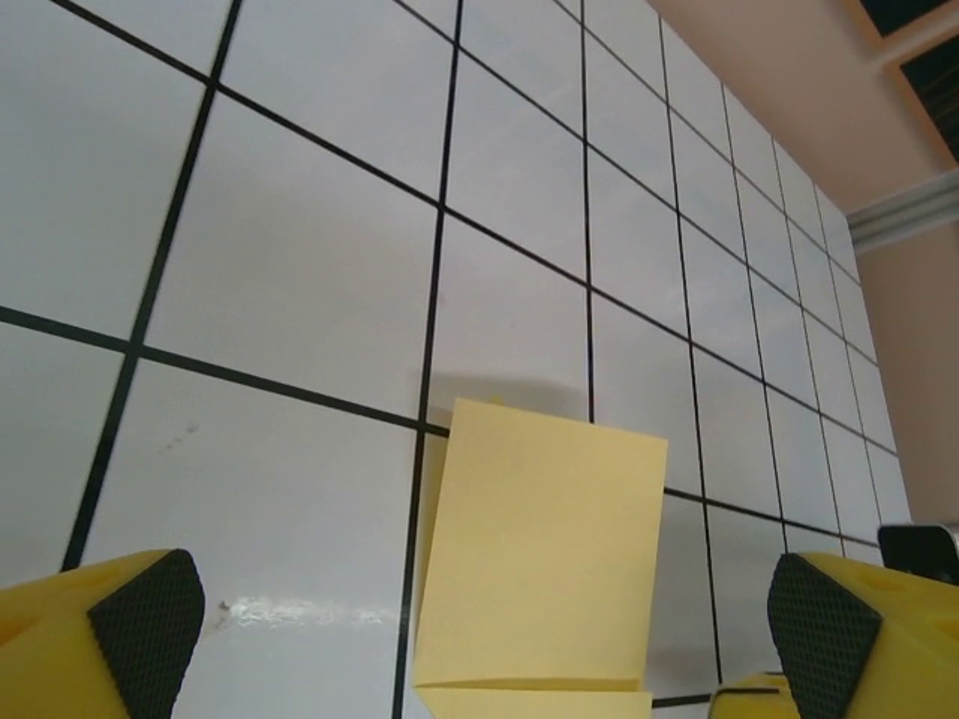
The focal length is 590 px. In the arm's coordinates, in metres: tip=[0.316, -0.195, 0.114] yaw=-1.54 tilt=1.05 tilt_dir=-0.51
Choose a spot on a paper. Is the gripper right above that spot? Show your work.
Paper: pixel (541, 572)
Spot straight below the gripper: (234, 585)
Gap right in the picture ≈ 0.111 m
Gap up in the picture ≈ 0.006 m
Picture right, in the arm's axes = (cos(yaw), sin(yaw)) = (cos(-1.54), sin(-1.54)) = (0.031, -1.000)
Picture up, in the arm's axes = (-sin(yaw), cos(yaw)) = (1.000, 0.031)
Move = gap right × picture right + gap up × picture up = 0.111 × (0.031, -1.000) + 0.006 × (1.000, 0.031) = (0.009, -0.111) m
New position = tip + move = (0.316, -0.195) + (0.009, -0.111) = (0.325, -0.306) m
Length of the move = √(0.009² + (-0.111)²) = 0.111 m
Lined up (within 0.02 m)? 0.111 ≥ 0.02, so no
